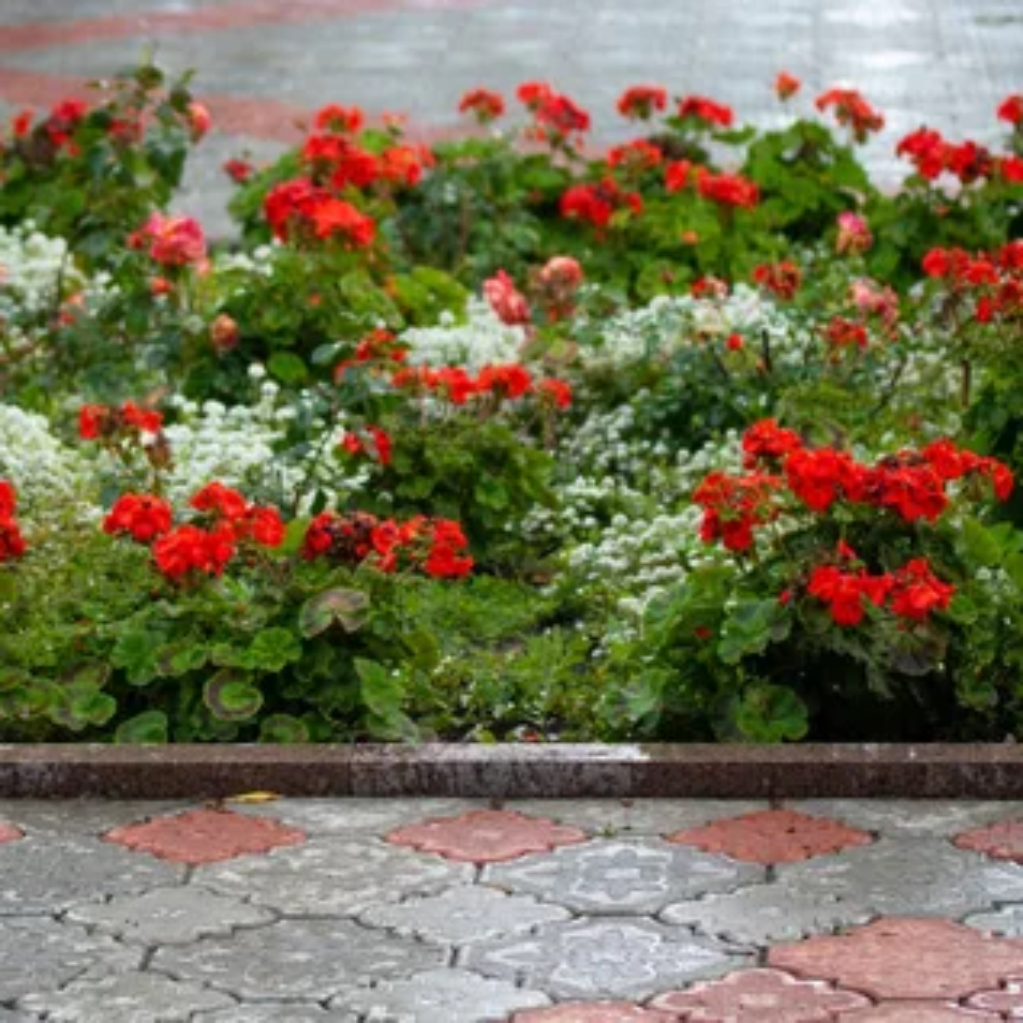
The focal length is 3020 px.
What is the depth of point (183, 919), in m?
4.99
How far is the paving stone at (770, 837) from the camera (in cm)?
529.3
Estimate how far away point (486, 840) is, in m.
5.34
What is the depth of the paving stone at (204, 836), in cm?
535.2
